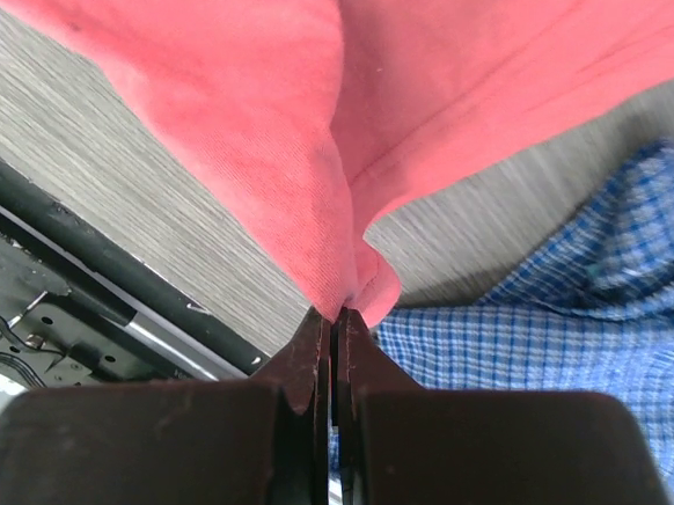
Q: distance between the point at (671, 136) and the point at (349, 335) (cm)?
15.9 cm
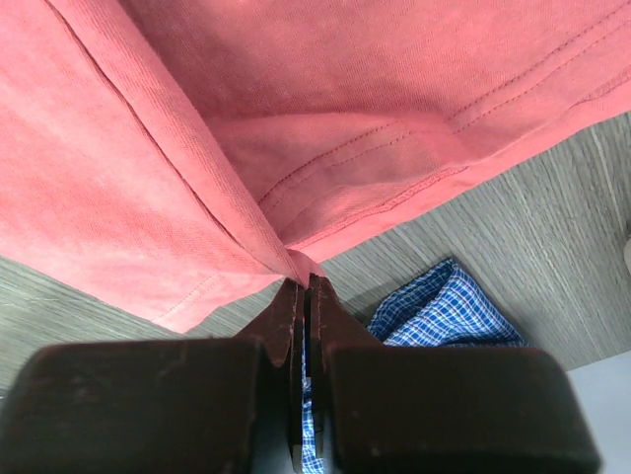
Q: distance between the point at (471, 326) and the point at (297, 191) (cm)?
14.3 cm
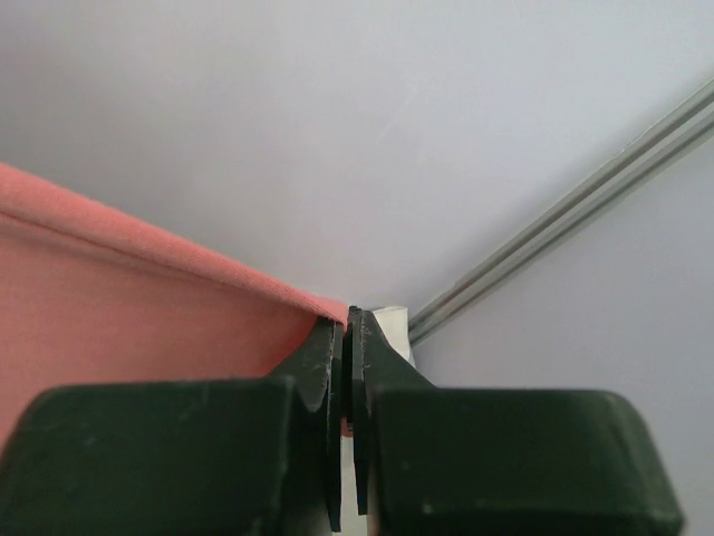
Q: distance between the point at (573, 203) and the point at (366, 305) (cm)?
32.1 cm
